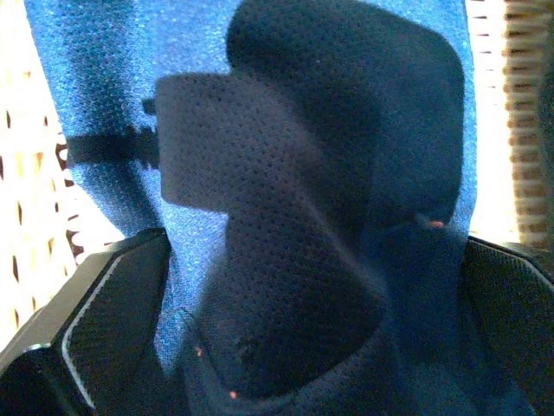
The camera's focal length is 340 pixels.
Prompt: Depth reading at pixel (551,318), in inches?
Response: 2.5

